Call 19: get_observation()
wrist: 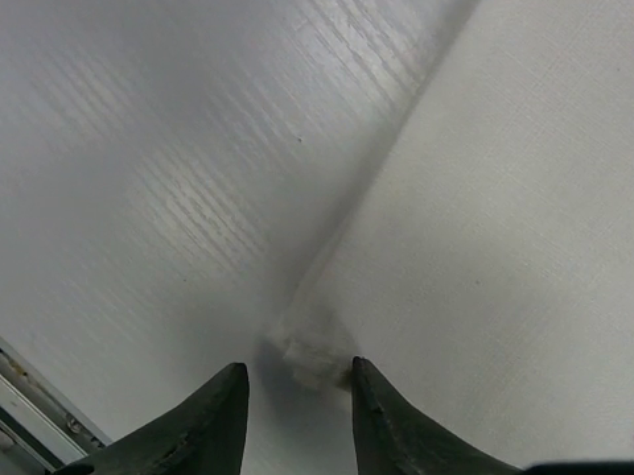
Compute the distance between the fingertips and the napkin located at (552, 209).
8.3 cm.

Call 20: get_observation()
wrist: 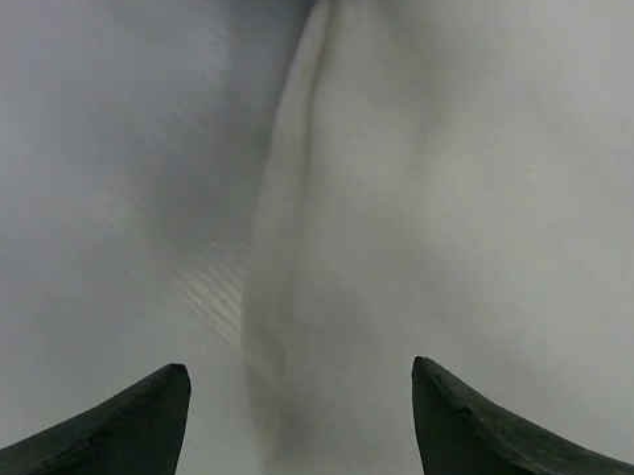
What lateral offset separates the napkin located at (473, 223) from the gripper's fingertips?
Right by 6.6 cm.

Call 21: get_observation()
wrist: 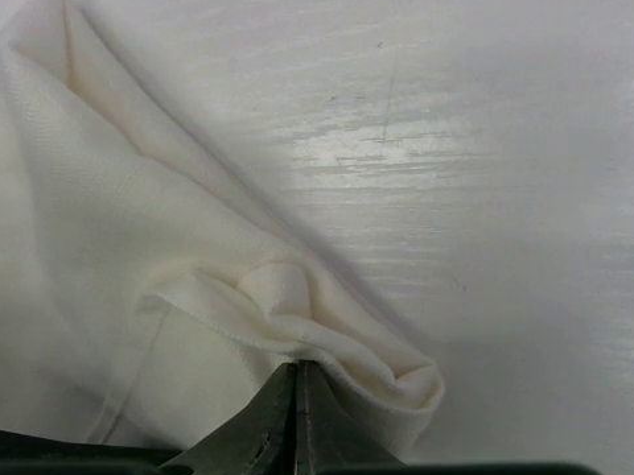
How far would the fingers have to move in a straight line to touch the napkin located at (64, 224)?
8.8 cm.

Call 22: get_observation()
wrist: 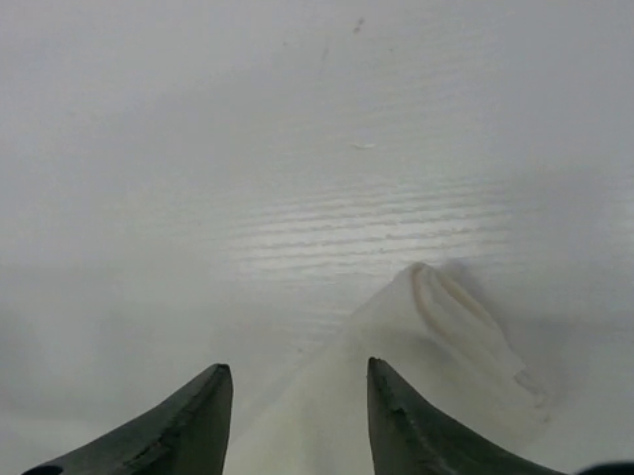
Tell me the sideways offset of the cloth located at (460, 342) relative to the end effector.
Right by 6.4 cm.

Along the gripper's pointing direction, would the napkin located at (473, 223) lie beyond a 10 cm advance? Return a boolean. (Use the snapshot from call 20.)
False

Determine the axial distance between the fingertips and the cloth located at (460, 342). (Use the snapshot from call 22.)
4.3 cm.

